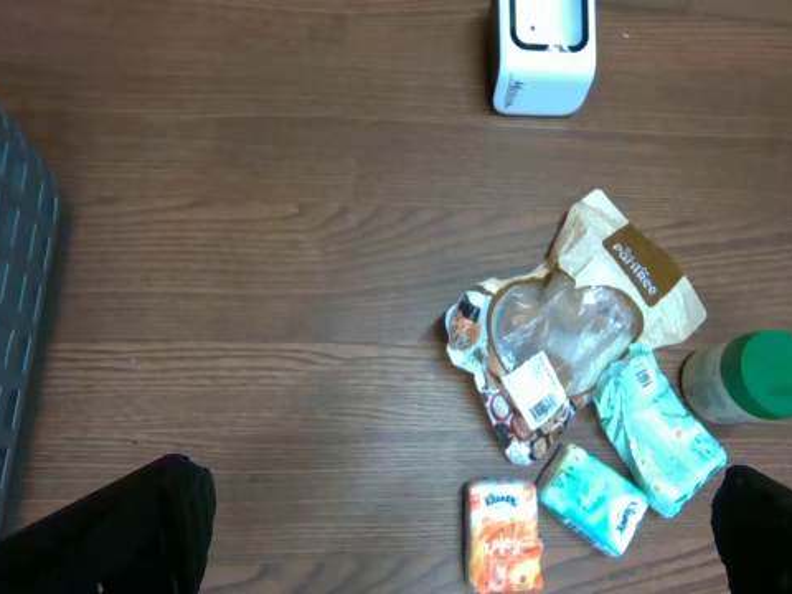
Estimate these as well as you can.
### If the teal packet at (672, 454) were spun around to face directly toward the white barcode scanner at (543, 35), which side of the picture would it be facing, right or left?
(1) left
(2) right
(1) left

### If you stood in front of the camera looking at it, would the teal packet at (672, 454) be on your right?
(1) no
(2) yes
(1) no

### Rotate the picture so its right edge becomes the top. Is the white barcode scanner at (543, 35) now above or below the green-lidded jar at (748, 378)?
(1) below
(2) above
(1) below

### Would the right arm have the shorter reach to the green-lidded jar at (748, 378), if arms stood at the photo's left and right edges?
(1) no
(2) yes
(2) yes

